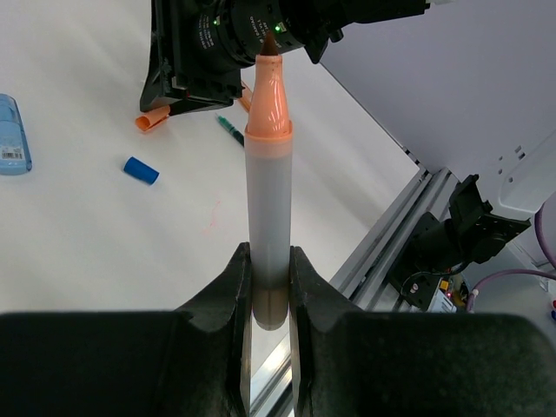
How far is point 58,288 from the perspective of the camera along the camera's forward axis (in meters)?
0.256

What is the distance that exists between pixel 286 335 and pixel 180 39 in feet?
0.953

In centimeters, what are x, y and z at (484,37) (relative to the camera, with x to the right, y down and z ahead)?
(37.1, -31.5, 60.6)

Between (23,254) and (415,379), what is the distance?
308 millimetres

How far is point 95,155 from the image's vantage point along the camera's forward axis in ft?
1.083

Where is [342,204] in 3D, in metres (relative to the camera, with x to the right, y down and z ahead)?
(0.092, -0.010, 0.491)

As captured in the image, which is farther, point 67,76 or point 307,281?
point 67,76

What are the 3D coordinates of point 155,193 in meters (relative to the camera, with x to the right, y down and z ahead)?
(-0.126, -0.019, 0.343)

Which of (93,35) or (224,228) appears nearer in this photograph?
(224,228)

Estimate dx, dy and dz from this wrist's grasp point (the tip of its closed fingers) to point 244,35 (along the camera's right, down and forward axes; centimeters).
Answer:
(-2.5, -15.6, 11.2)

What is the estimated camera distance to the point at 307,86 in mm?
619

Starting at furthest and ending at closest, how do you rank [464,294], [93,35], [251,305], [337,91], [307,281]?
1. [337,91]
2. [464,294]
3. [93,35]
4. [251,305]
5. [307,281]

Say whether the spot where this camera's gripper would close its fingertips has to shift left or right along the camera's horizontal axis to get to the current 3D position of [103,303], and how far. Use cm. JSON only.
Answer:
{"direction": "left", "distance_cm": 13.8}

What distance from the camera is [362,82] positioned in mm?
761

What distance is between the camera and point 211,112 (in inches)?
17.66

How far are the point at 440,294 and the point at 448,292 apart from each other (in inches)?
1.06

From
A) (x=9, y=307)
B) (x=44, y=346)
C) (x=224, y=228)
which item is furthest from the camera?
(x=224, y=228)

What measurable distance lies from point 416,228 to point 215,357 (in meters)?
0.529

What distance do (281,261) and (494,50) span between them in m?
0.696

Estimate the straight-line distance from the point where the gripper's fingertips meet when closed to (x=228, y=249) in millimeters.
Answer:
211

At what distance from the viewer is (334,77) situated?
76.4 centimetres

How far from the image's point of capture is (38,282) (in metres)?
0.251

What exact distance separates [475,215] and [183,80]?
35.7 centimetres

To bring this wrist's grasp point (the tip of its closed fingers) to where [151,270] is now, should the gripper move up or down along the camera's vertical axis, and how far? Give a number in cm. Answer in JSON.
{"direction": "down", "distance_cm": 3.3}

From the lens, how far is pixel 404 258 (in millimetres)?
479

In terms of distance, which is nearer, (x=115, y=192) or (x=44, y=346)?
(x=44, y=346)

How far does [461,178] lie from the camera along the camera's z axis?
2.414 feet
